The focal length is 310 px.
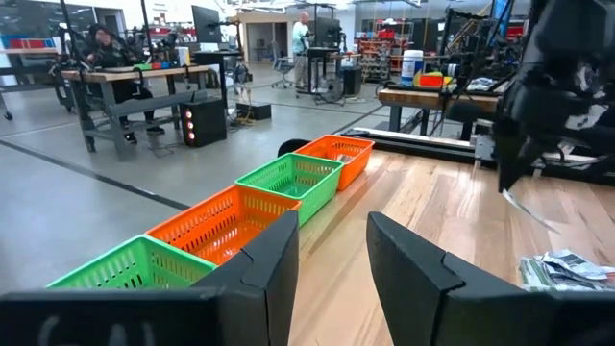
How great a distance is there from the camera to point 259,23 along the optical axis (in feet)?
18.00

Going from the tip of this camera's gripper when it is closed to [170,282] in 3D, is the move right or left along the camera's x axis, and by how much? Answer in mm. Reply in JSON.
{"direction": "left", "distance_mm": 150}

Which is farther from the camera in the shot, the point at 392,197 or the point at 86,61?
the point at 86,61

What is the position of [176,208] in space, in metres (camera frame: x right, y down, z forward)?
(-0.933, 0.225, 2.173)

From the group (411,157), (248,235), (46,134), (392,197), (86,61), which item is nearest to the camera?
(248,235)

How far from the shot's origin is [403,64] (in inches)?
70.59

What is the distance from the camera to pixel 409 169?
0.65 m

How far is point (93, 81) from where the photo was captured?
2785mm

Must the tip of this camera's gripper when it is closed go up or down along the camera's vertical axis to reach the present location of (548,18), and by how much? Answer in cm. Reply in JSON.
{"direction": "up", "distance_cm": 16.7}

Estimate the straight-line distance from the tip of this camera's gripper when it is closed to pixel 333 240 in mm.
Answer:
315

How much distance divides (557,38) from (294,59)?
219.18 inches

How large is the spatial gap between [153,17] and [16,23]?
7.592 feet

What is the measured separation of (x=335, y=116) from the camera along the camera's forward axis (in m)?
4.63

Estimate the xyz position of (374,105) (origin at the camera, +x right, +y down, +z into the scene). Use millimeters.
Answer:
(1038, -1134, 4997)

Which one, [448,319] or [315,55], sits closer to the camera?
[448,319]

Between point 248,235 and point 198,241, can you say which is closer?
point 198,241

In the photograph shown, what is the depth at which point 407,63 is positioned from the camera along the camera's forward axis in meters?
1.78

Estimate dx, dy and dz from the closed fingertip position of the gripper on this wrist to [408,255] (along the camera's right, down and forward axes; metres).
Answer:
(0.013, 0.000, -0.036)

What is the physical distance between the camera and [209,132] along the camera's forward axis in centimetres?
344.9

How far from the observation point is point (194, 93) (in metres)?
3.41

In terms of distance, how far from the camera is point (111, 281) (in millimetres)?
298

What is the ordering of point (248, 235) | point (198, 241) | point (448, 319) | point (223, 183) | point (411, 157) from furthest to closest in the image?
1. point (223, 183)
2. point (411, 157)
3. point (248, 235)
4. point (198, 241)
5. point (448, 319)

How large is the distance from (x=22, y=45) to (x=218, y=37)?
11.530ft

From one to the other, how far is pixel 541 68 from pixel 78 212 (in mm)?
2578

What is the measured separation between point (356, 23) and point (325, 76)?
101.5 cm

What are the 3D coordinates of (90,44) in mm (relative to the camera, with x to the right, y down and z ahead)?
(-2053, -1231, 2889)

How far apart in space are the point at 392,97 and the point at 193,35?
3322 mm
